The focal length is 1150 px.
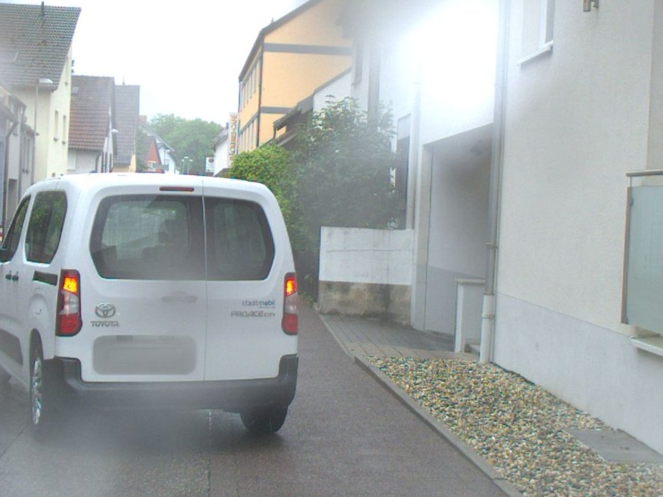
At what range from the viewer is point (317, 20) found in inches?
2087

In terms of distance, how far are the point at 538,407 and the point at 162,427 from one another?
3.38 meters

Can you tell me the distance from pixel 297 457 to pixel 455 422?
5.41ft

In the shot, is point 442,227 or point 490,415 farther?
point 442,227

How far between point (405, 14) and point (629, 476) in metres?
15.2

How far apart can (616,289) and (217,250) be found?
335 centimetres

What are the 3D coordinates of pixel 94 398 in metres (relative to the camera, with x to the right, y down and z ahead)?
(-1.47, 0.89, 7.13)

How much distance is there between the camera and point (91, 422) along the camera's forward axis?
7252mm

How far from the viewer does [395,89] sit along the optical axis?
73.6 ft

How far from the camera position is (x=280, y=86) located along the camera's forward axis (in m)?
53.1

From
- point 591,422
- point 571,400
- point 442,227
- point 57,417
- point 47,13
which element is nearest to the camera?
point 57,417

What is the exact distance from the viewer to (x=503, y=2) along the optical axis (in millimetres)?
13138

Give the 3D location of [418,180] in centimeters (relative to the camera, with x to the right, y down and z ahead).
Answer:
(141, -106, 1896)

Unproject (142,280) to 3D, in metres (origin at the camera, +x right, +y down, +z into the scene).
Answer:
(-1.21, 0.20, 7.36)

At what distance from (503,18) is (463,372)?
3.76 m

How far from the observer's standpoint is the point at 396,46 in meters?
22.4

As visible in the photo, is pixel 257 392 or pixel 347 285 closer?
pixel 257 392

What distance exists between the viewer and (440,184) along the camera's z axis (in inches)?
728

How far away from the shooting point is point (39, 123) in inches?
2012

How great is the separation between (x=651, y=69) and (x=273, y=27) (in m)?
45.5

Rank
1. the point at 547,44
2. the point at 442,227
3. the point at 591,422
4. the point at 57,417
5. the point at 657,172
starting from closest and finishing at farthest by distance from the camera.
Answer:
the point at 57,417
the point at 657,172
the point at 591,422
the point at 547,44
the point at 442,227

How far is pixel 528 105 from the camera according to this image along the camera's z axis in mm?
11963

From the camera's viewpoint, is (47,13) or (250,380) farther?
(47,13)
